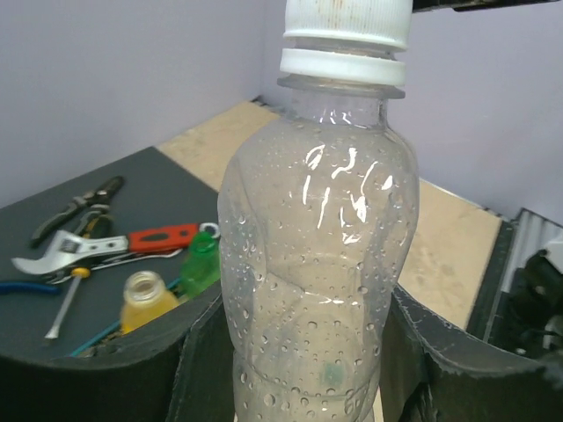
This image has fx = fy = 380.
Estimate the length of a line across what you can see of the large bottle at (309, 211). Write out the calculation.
Actual size ≈ 5.0 cm
Edge pixels: (219, 211), (417, 211)
Size in the image = 417 - 219 = 198 px
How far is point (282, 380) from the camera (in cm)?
9.2
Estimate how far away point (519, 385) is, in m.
0.041
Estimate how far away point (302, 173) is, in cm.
8.5
